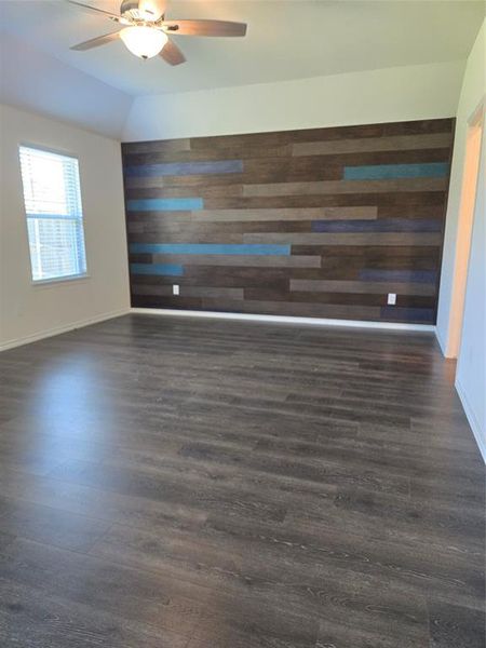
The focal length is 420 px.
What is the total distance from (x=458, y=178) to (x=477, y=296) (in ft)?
6.46

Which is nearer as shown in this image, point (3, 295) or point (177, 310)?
point (3, 295)

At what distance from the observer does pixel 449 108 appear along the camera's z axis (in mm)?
4457

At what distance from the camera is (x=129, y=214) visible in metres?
6.03

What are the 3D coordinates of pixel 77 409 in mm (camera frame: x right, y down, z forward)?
(-1137, 589, 2877)

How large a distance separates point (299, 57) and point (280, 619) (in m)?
4.32

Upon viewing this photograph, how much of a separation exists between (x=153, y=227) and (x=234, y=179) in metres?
1.36

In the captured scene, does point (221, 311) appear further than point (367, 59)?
Yes

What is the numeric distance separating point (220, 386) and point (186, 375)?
15.3 inches

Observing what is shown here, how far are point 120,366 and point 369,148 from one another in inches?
145

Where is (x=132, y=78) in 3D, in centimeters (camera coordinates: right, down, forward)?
(-119, -263, 449)

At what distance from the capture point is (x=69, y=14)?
121 inches

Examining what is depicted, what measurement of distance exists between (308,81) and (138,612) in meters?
4.92

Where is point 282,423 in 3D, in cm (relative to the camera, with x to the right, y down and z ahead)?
(25, 63, 265)

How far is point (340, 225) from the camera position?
512cm

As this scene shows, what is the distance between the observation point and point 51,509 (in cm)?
186

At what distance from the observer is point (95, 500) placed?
191 centimetres

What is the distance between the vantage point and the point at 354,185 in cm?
497

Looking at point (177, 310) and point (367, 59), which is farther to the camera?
point (177, 310)

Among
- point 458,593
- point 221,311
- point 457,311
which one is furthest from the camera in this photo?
point 221,311

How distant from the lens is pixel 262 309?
5.65 m

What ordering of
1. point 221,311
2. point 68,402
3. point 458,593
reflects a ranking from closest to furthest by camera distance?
point 458,593
point 68,402
point 221,311

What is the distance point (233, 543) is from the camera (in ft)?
5.41
